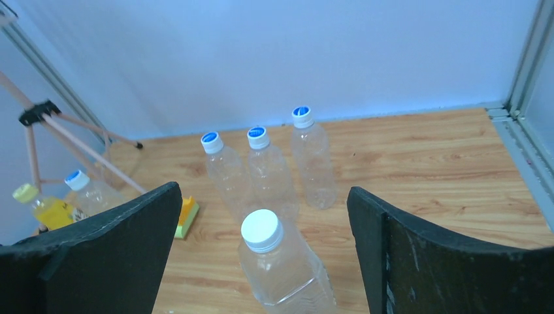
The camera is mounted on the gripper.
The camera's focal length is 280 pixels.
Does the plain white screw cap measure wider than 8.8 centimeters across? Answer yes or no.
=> No
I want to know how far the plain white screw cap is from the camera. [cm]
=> 27.0
